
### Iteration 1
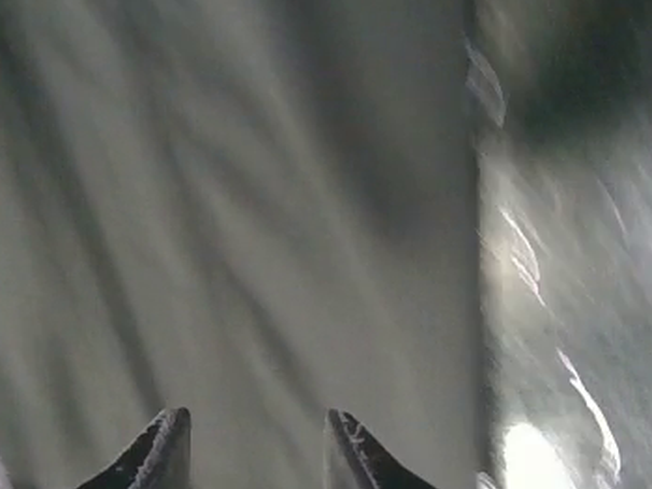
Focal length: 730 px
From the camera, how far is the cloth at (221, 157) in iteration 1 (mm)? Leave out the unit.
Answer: 213
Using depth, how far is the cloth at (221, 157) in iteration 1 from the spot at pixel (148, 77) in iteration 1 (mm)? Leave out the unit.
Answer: 30

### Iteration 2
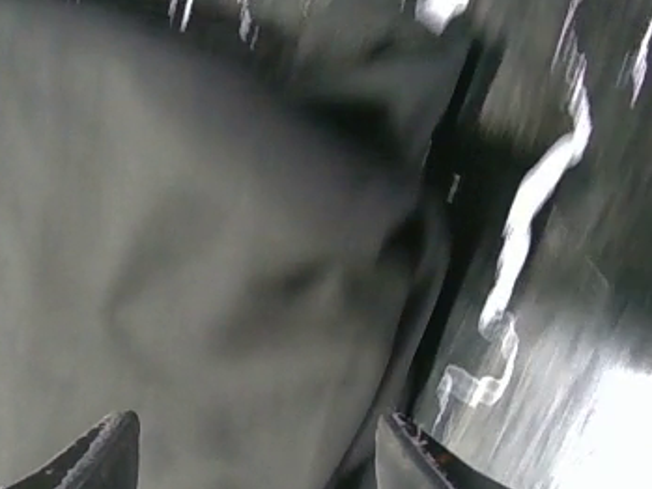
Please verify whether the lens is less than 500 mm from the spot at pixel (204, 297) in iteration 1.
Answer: yes
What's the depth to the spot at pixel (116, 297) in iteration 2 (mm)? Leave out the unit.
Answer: 229
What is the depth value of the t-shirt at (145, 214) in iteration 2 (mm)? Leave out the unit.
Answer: 219
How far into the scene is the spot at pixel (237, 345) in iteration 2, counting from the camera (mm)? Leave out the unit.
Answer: 204
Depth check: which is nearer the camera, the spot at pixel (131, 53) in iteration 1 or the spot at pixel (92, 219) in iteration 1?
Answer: spot at pixel (131, 53) in iteration 1
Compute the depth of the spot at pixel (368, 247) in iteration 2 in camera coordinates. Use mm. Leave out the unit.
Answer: 173
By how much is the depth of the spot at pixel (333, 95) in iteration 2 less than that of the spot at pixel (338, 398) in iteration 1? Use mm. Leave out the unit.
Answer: 52
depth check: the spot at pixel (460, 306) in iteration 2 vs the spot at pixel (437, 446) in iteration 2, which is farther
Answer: spot at pixel (460, 306) in iteration 2
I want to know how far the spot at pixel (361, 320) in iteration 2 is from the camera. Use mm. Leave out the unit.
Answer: 179
